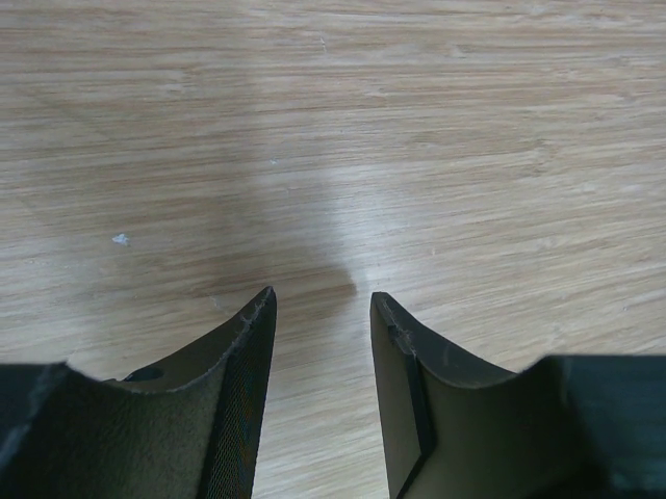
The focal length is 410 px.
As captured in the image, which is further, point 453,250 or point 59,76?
point 453,250

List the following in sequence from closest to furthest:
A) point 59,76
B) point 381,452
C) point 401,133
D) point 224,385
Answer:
point 224,385, point 59,76, point 401,133, point 381,452

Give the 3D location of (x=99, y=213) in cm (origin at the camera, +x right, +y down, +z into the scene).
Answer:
(-7.6, -1.2, 13.1)

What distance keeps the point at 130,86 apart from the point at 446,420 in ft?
0.430

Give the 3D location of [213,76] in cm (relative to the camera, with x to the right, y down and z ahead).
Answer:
(-4.0, -5.8, 13.5)

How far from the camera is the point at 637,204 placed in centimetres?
20.3

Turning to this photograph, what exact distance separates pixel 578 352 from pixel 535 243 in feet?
0.220

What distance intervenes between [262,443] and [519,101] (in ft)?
0.581

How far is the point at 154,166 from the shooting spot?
13.4 cm

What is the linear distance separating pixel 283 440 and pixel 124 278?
0.290 ft

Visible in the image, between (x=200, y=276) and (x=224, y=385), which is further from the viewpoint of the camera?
(x=200, y=276)

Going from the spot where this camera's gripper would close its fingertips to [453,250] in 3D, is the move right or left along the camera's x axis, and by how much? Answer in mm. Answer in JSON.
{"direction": "right", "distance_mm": 54}

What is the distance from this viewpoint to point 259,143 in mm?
143

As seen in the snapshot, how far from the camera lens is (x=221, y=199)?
0.466 feet

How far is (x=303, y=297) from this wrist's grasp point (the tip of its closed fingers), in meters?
0.012

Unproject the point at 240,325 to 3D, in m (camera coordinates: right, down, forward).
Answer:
(-0.024, 0.019, 0.107)

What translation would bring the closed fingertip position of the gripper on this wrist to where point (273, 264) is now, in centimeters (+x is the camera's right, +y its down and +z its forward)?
(-1.9, -1.4, 0.2)

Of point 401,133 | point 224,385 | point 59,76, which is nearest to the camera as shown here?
point 224,385

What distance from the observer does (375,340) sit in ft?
0.423

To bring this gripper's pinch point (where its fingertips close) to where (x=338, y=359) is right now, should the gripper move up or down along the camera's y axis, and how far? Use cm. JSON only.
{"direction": "down", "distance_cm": 2.5}

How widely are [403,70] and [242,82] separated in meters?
0.061

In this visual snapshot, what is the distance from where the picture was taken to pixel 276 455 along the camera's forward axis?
0.165 m

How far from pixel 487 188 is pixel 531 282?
0.169ft

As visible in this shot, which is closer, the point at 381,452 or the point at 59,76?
the point at 59,76

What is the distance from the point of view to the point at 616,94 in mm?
188

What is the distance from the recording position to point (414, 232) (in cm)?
16.7

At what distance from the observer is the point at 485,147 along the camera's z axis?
0.560 feet
